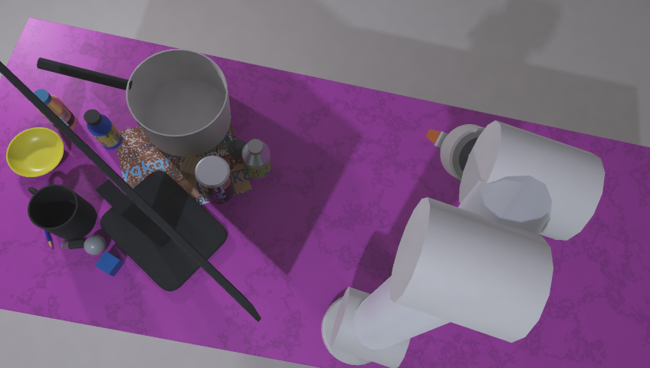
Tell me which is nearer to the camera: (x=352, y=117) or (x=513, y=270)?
(x=513, y=270)

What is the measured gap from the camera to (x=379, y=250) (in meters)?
1.00

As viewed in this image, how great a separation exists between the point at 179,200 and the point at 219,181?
0.481 feet

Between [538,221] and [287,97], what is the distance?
75.1 centimetres

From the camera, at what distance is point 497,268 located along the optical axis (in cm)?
38.3

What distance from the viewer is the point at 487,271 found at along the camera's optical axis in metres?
0.38

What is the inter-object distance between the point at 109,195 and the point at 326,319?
1.512 feet

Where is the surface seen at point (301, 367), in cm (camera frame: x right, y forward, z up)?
(-8.6, 171.3, -67.5)

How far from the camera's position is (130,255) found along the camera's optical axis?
935 millimetres

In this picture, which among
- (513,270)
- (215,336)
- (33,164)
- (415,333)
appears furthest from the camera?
(33,164)

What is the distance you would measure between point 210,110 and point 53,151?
1.115ft

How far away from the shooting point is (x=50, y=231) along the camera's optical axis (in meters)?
0.86

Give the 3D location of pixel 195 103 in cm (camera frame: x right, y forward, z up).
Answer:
(-29.6, 106.1, 18.4)

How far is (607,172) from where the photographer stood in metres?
1.12

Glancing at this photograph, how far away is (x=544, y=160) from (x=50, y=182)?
3.091 feet

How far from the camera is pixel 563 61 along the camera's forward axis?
227.1 centimetres

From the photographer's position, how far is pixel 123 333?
1.69 metres

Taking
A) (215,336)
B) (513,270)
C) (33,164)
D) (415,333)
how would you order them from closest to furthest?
(513,270), (415,333), (215,336), (33,164)

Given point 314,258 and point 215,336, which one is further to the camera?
point 314,258

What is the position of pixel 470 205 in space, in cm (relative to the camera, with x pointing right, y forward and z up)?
(13.9, 44.6, -2.1)

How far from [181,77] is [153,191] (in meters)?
0.28

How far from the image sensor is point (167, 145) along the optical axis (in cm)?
96.4

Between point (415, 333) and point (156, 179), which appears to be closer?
point (415, 333)
